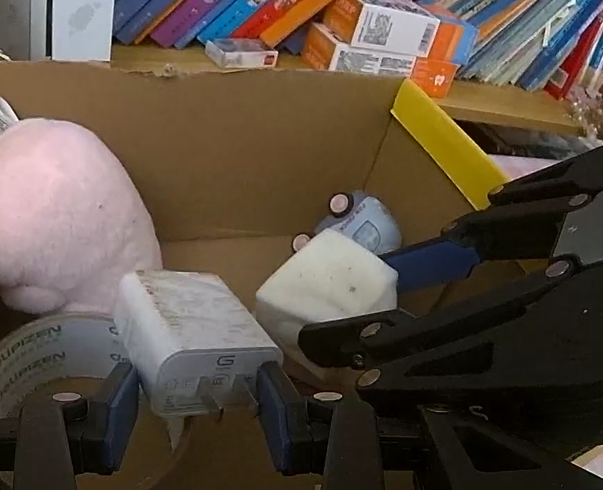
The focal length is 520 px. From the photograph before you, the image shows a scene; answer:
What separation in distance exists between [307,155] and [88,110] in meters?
0.124

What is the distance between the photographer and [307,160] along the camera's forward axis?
11.54 inches

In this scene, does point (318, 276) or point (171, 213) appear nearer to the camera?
point (318, 276)

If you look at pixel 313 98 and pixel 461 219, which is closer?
pixel 461 219

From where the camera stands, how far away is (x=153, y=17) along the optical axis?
39.1 centimetres

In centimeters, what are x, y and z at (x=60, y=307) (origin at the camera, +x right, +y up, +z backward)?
(-9.7, -2.6, -19.3)

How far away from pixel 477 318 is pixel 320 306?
0.267ft

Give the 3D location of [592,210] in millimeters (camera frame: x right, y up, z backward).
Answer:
(93, 11, -146)

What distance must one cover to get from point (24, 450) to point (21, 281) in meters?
0.122

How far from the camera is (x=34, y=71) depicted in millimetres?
197

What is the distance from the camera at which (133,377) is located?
129 mm

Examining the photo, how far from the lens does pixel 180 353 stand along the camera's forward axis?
137 millimetres

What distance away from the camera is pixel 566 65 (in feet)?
2.117

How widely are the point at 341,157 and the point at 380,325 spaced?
0.517 ft

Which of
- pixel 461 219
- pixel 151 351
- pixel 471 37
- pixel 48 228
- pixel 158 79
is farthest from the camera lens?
pixel 471 37

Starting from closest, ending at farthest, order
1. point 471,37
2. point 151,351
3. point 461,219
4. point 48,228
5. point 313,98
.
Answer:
point 151,351 → point 48,228 → point 461,219 → point 313,98 → point 471,37

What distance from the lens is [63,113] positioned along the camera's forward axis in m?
0.215

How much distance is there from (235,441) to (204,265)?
11.1 cm

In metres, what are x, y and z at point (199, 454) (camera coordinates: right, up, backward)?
(-0.042, -0.092, -0.212)

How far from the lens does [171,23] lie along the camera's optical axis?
397mm

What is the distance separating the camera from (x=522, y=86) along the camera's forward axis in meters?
0.640

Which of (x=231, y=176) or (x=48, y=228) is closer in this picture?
(x=48, y=228)

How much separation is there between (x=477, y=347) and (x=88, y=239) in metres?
0.141
